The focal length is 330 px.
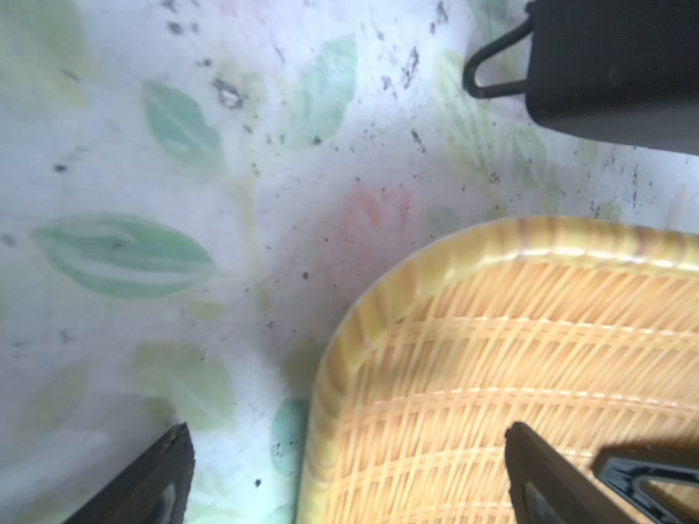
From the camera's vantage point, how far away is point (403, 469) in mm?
135

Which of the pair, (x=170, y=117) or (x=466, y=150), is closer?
(x=170, y=117)

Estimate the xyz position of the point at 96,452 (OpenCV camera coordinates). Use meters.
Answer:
(-0.068, 0.048, 0.089)

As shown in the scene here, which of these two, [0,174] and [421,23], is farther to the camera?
[421,23]

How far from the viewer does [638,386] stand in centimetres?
13.7

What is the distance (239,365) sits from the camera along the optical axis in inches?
4.10

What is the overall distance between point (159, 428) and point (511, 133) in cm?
17.0

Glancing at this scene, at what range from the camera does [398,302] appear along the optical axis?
82 millimetres

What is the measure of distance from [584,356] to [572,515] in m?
0.075

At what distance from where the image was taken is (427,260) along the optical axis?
0.081 meters

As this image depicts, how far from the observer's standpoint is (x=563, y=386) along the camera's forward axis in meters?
0.135

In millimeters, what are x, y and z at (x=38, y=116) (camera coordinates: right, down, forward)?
(-64, -28, 67)

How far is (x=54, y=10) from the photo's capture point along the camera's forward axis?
65mm

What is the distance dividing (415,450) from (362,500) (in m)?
0.028

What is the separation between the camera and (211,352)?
0.098 metres

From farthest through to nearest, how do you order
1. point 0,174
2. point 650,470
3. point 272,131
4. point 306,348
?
point 650,470 → point 306,348 → point 272,131 → point 0,174

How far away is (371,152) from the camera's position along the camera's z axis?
110 mm

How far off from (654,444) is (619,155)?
157 millimetres

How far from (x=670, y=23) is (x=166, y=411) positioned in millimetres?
158

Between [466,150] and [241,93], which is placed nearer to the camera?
[241,93]

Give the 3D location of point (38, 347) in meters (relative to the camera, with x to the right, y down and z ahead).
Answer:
(-0.072, 0.019, 0.077)

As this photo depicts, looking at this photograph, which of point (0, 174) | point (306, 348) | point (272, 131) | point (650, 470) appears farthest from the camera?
point (650, 470)

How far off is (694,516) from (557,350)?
0.348ft
